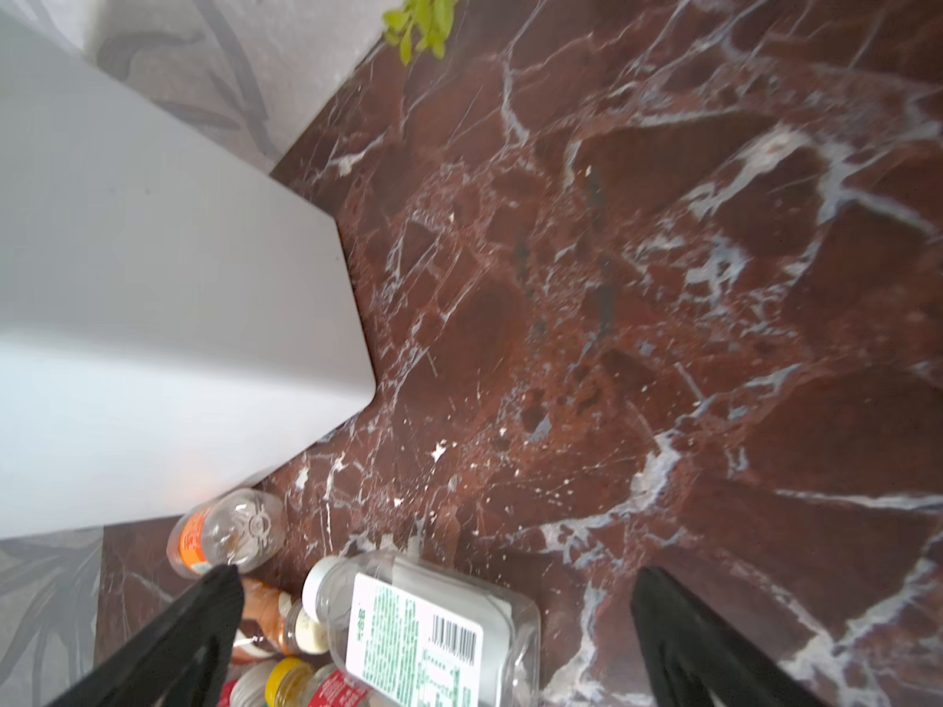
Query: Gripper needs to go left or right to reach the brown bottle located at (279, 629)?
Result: Left for the brown bottle located at (279, 629).
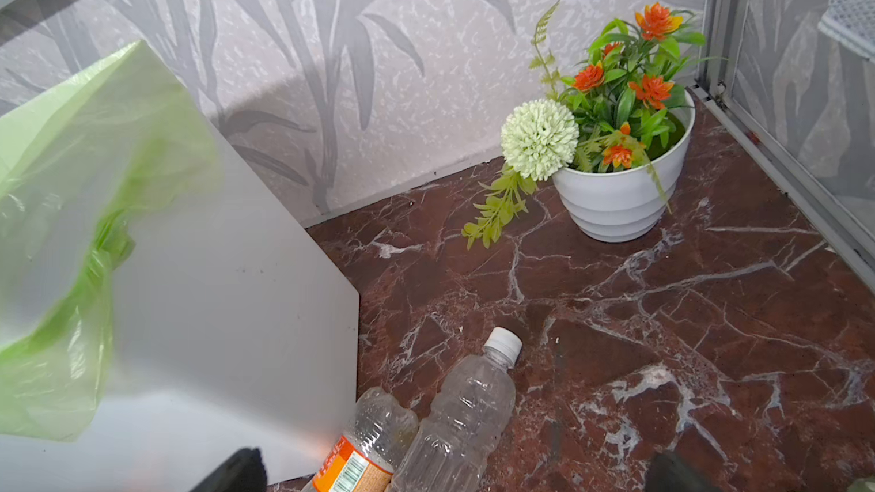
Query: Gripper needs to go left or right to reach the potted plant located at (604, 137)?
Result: Right for the potted plant located at (604, 137).
